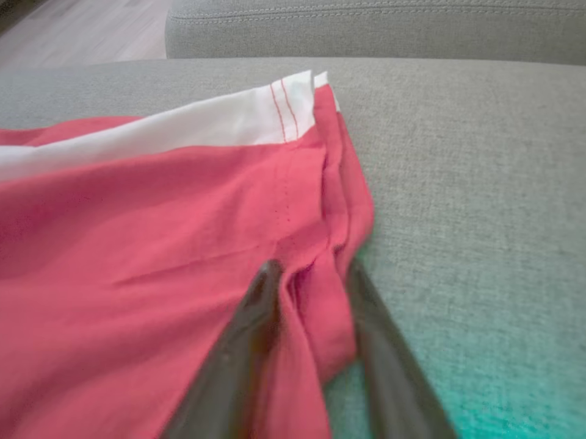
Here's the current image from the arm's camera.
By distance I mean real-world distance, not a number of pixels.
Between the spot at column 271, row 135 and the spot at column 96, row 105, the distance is 0.146 m.
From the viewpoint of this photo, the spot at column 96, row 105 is 0.214 m away.
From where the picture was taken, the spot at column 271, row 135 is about 0.148 m away.
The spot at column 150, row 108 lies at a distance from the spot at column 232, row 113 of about 0.075 m.
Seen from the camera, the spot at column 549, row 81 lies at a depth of 0.131 m.
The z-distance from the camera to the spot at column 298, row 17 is 0.332 m.
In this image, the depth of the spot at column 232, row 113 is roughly 0.152 m.
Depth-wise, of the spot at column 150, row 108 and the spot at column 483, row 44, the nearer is the spot at column 150, row 108.
